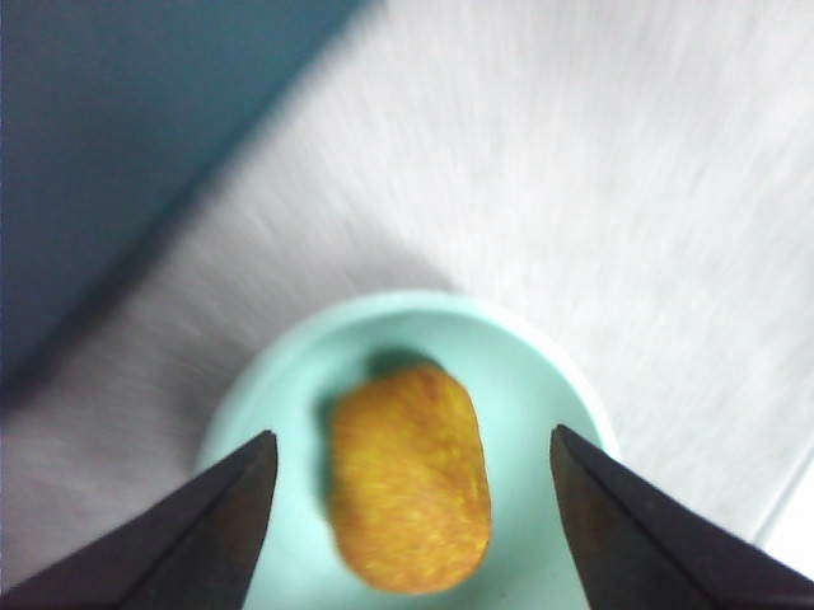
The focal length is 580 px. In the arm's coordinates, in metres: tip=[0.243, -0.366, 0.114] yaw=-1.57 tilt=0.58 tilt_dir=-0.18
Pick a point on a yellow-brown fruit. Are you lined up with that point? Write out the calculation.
Yellow-brown fruit: at (410, 494)
Spot straight below the gripper: (399, 441)
Gap right in the image: about 0.003 m
Gap up in the image: about -0.016 m
Image right, in the arm's axes = (cos(yaw), sin(yaw)) = (cos(-1.57), sin(-1.57)) = (0.001, -1.000)
Image up, in the arm's axes = (-sin(yaw), cos(yaw)) = (1.000, 0.001)
Move = gap right * image right + gap up * image up = 0.003 * (0.001, -1.000) + (-0.016) * (1.000, 0.001) = (-0.016, -0.003) m
Target = tip + move = (0.243, -0.366) + (-0.016, -0.003) = (0.227, -0.369) m
Distance to move = sqrt((-0.016)^2 + (-0.003)^2) = 0.016 m
Lined up (within 0.02 m)? 0.016 < 0.02, so yes
